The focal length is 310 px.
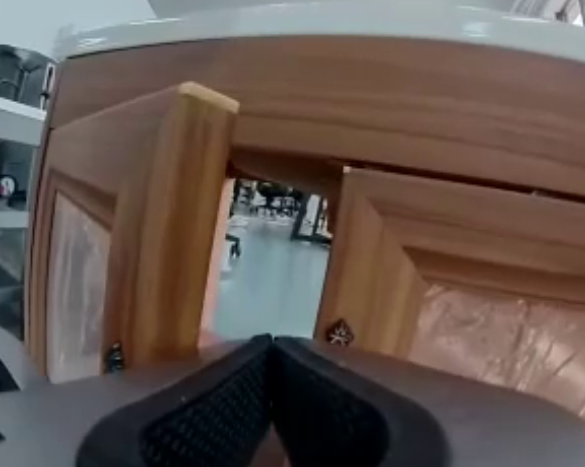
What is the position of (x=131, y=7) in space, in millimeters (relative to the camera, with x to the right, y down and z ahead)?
(-2400, -3308, 3420)

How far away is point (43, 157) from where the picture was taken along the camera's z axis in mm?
251

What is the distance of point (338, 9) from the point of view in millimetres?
161

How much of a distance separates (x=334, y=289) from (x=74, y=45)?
338 millimetres

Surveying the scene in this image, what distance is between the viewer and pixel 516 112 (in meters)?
0.137

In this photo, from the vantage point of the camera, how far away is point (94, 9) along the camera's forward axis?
2851 mm

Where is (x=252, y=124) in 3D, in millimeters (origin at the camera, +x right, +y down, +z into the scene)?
(-24, -67, 181)

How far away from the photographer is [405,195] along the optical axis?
16.0 centimetres

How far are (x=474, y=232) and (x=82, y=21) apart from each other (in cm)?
457.0

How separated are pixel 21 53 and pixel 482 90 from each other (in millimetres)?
2700

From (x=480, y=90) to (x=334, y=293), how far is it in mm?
138

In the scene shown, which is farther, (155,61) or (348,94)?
(155,61)

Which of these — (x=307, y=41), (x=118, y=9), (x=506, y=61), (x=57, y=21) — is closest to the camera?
(x=506, y=61)

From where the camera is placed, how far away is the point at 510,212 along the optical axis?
0.143 metres

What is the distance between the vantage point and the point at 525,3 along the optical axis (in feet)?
13.496

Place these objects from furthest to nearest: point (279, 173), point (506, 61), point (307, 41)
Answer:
point (279, 173) > point (307, 41) > point (506, 61)

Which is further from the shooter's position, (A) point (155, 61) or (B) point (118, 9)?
(B) point (118, 9)

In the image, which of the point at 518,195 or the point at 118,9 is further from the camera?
the point at 118,9

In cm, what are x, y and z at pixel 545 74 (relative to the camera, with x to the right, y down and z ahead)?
(14.2, -8.1, 12.9)

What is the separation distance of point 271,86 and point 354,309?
14.3 centimetres

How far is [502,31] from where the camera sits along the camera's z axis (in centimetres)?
13.4

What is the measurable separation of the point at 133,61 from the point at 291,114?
0.154 metres

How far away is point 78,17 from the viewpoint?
2.679 meters
